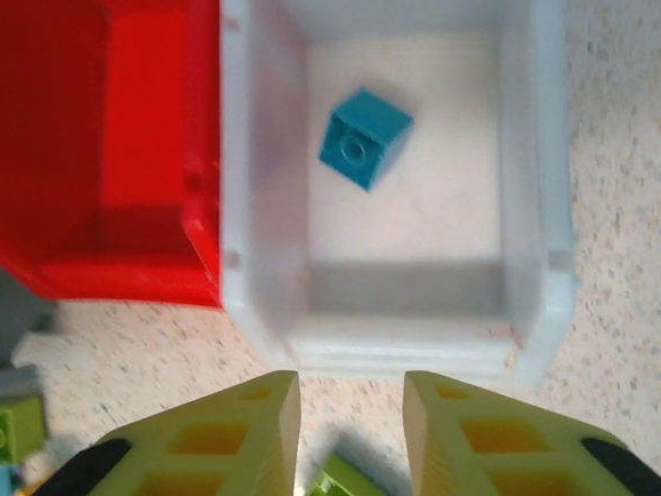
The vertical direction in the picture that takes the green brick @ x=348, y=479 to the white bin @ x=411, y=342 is up.
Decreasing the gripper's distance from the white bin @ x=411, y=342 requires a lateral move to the right.
